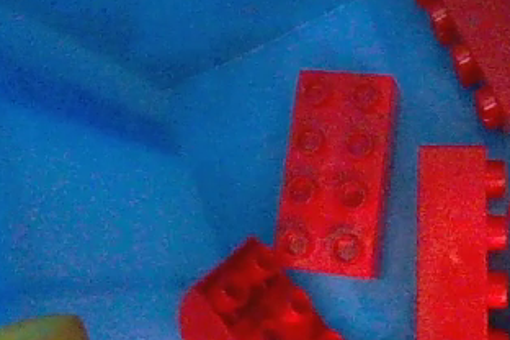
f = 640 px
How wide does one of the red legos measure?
~1.3 inches
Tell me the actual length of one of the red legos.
~2.5 inches
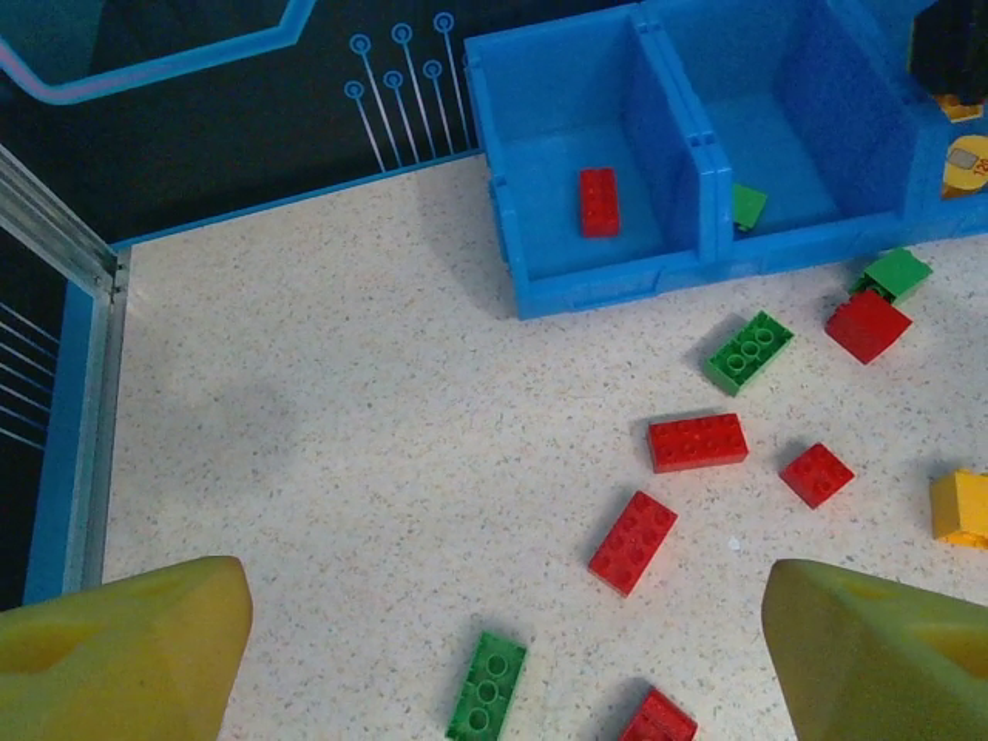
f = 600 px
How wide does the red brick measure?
~1.3 inches
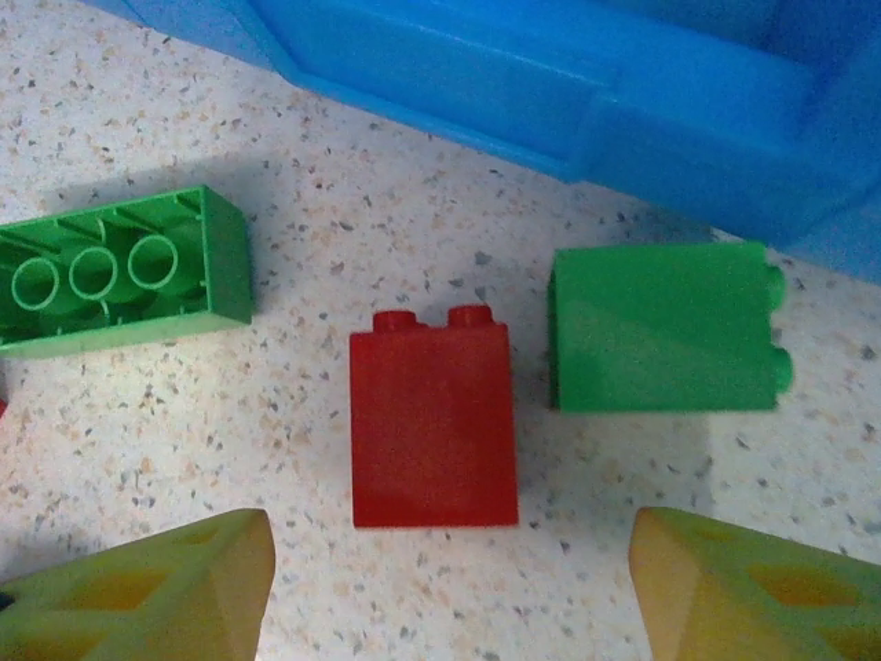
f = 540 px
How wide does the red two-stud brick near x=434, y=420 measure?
~1.3 inches
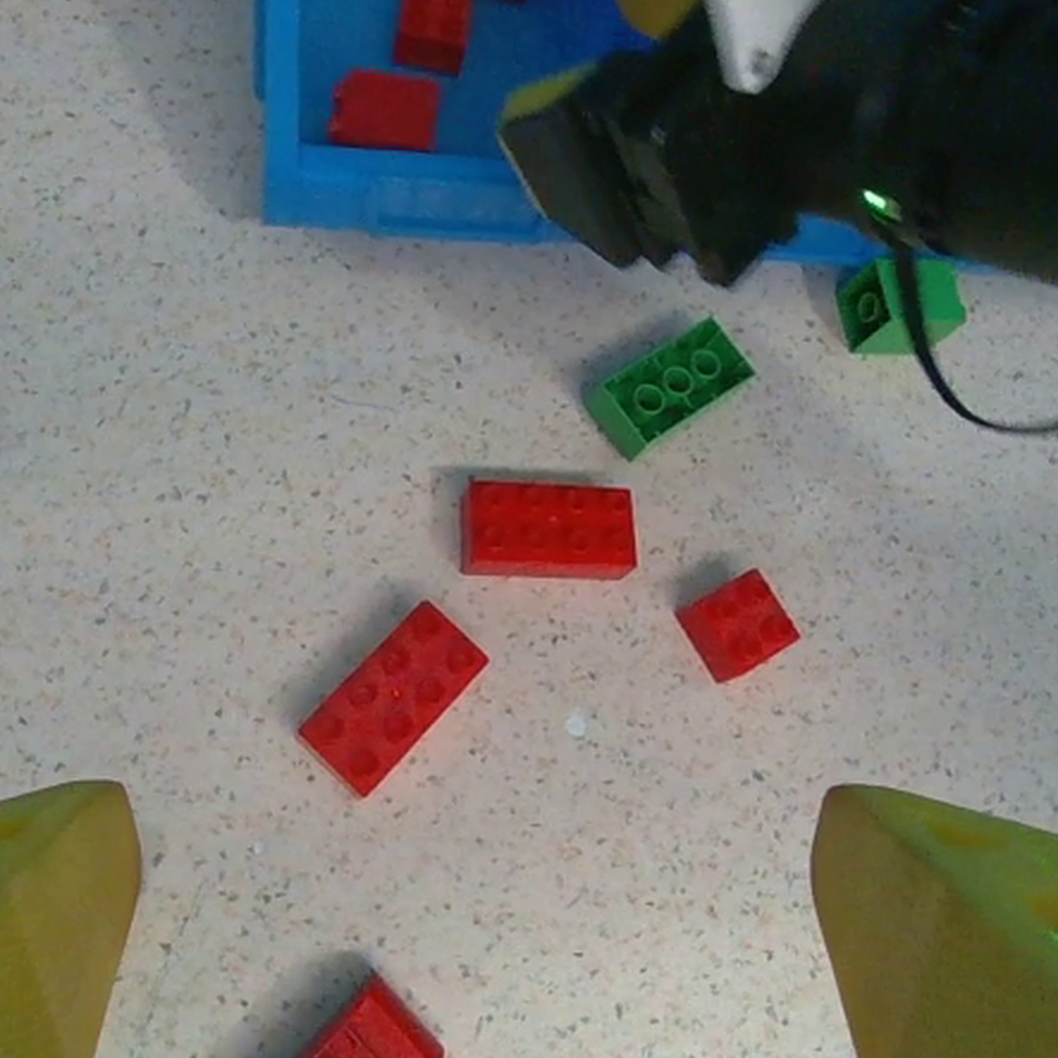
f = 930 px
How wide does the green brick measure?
~1.2 inches
